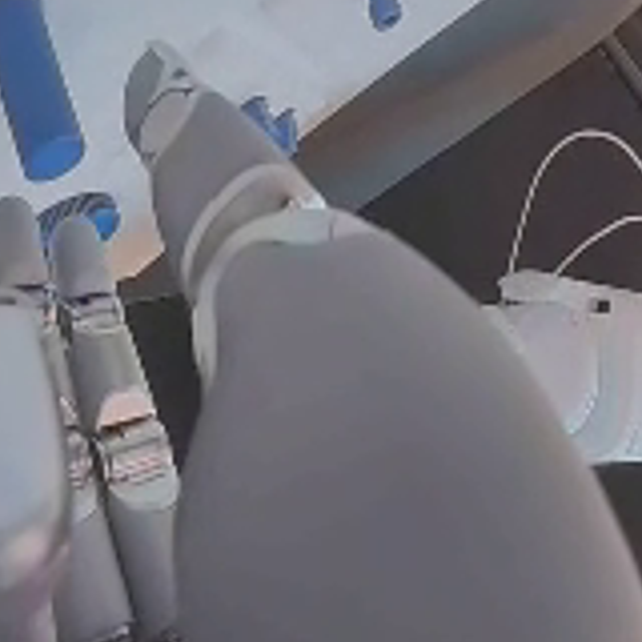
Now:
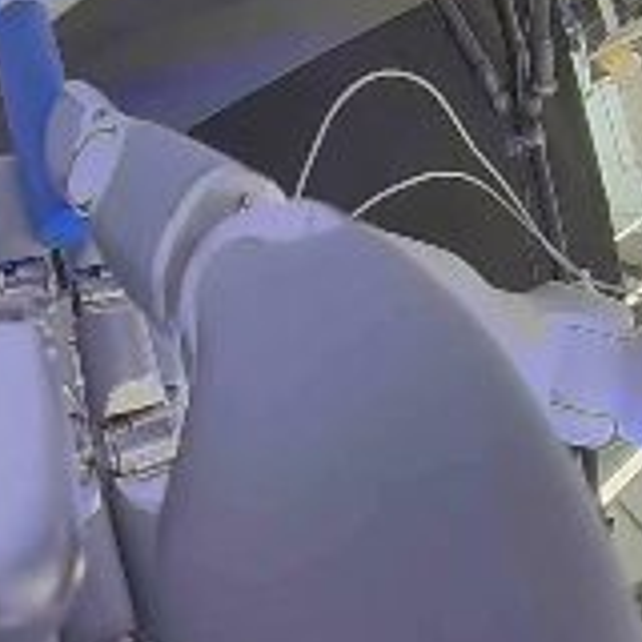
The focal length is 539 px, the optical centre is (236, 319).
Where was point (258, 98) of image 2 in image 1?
[441, 164]
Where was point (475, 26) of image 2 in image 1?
out of view
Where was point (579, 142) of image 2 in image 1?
out of view
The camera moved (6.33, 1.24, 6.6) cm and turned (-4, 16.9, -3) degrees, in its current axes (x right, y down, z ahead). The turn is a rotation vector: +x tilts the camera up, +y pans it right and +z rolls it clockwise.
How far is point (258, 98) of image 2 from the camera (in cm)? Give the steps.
Match in image 1: (441, 164)
Lens distortion: too large to triangulate
Depth ≈ 67.1 cm
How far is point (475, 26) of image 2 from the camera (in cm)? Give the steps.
Match in image 1: out of view, so can't triangulate
Depth ≈ 65.5 cm
